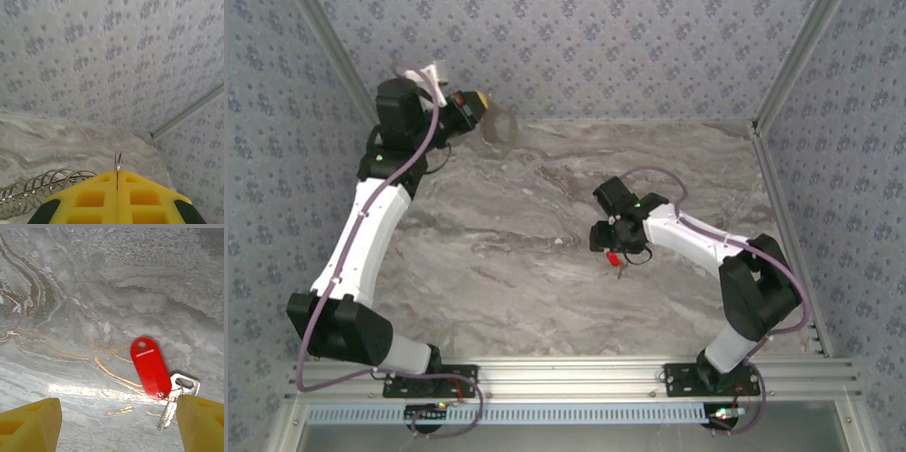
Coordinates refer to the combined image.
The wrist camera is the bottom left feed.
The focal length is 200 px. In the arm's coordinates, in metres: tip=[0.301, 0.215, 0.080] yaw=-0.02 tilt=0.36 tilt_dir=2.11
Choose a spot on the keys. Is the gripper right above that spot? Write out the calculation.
Keys: at (159, 378)
Spot straight below the gripper: (133, 365)
Error right in the image ≈ 0.019 m
Error up in the image ≈ -0.009 m
Image right, in the arm's axes = (cos(yaw), sin(yaw)) = (cos(-0.02), sin(-0.02)) = (1.000, -0.020)
Image up, in the arm's axes = (-sin(yaw), cos(yaw)) = (0.020, 1.000)
Move = error right × image right + error up × image up = 0.019 × (1.000, -0.020) + (-0.009) × (0.020, 1.000) = (0.019, -0.009) m
Goal = tip + move = (0.301, 0.215) + (0.019, -0.009) = (0.320, 0.206) m
Distance to move = √(0.019² + (-0.009)²) = 0.021 m
Lined up (within 0.02 m)? 0.021 ≥ 0.02, so no
